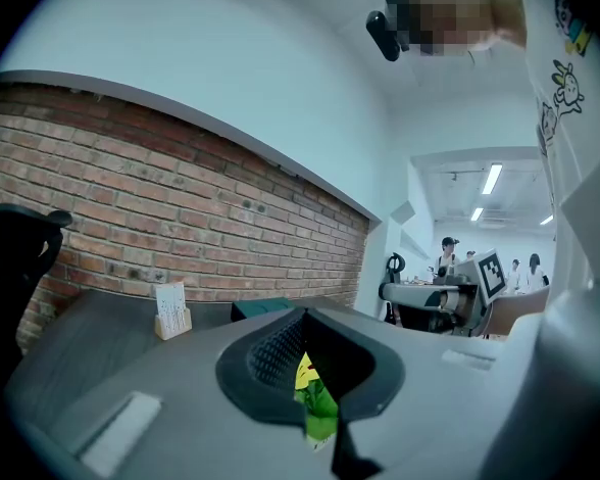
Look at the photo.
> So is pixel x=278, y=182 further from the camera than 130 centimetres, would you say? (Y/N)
N
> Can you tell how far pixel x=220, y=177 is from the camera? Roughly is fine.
Estimated at 55 centimetres.
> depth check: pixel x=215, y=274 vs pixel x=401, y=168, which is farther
Pixel x=401, y=168 is further away.
